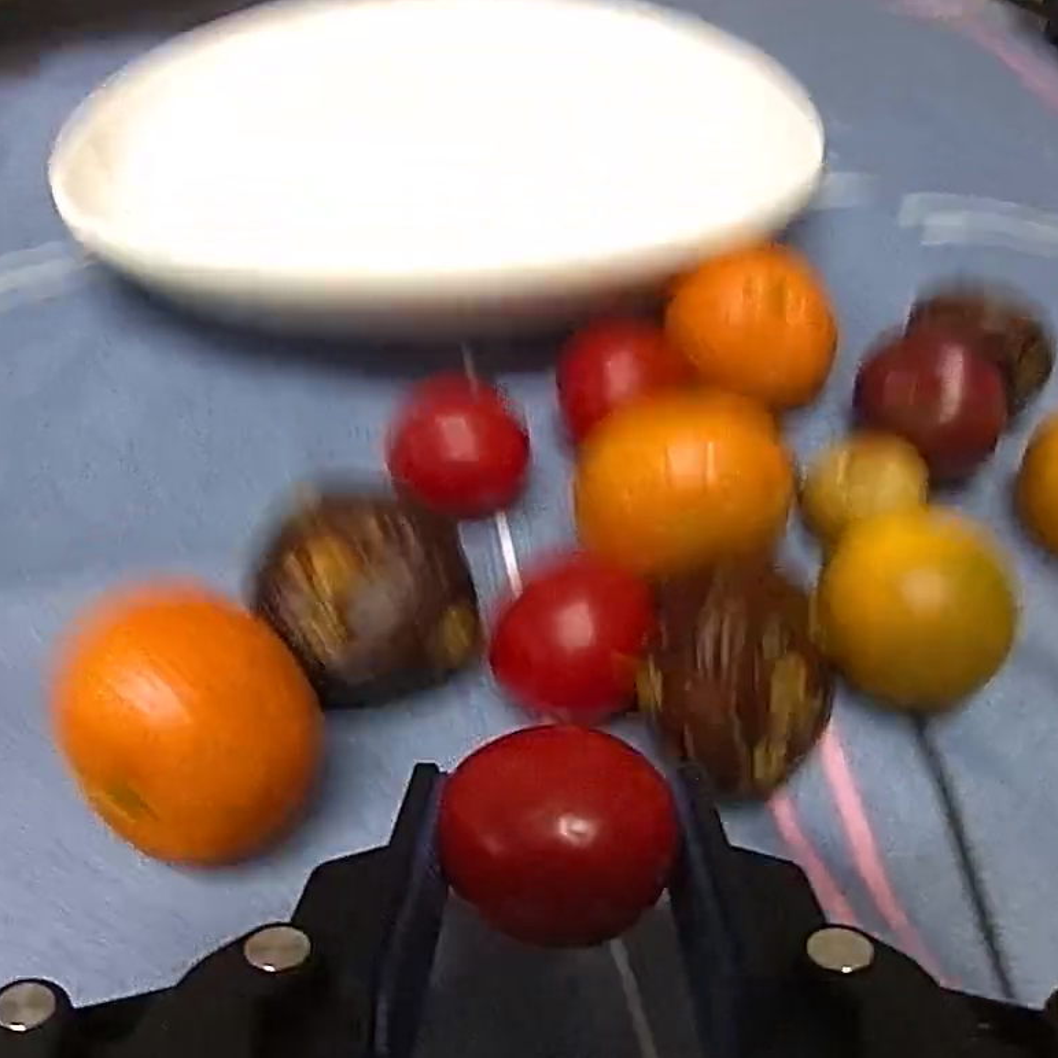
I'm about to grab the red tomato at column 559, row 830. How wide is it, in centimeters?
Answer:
The red tomato at column 559, row 830: about 3.2 cm.
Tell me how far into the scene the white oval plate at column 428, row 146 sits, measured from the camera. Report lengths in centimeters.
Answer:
I'd say 27.3 cm.
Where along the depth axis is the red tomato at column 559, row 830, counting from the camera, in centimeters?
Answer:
I'd estimate 10.2 cm.
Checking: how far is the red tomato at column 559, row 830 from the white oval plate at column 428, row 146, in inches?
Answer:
Around 10.2 in.
